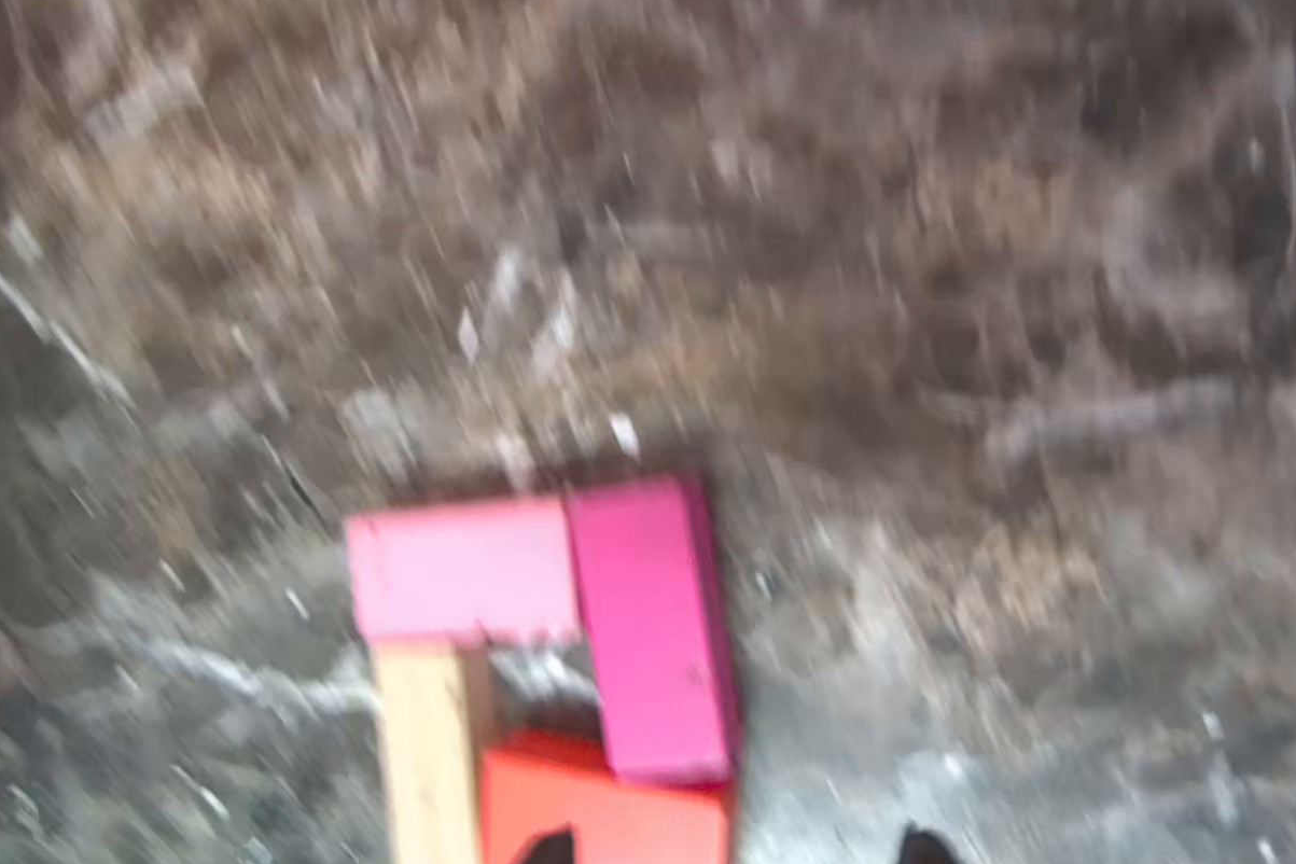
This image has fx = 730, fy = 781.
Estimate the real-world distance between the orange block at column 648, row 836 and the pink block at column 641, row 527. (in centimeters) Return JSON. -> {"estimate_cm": 6.5}
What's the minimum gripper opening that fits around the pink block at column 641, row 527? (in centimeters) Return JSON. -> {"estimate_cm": 3.1}
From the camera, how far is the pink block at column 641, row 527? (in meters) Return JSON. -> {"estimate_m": 0.162}
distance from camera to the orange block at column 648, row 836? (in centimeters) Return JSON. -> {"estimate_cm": 16.4}
